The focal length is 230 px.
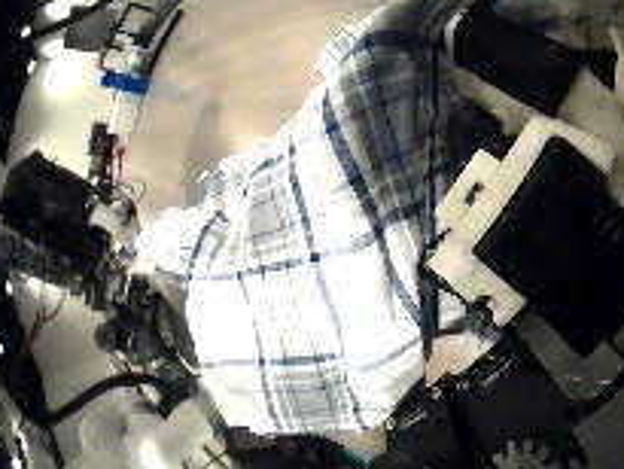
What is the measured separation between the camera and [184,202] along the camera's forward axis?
1.511 feet

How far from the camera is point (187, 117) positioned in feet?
1.53

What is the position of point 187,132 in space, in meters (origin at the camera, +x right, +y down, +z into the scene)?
(-0.277, -0.218, 0.460)

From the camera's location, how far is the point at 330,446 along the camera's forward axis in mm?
382

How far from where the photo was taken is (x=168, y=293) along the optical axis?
557 mm

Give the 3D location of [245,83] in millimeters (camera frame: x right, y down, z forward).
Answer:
(-118, -240, 337)

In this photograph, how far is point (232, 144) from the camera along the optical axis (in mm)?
349

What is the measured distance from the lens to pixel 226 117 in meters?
0.36

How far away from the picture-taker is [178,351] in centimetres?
146.5

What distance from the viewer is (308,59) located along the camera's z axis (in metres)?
0.26

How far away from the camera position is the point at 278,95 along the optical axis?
289 mm

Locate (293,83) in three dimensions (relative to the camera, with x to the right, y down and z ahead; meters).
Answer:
(-0.031, -0.194, 0.273)
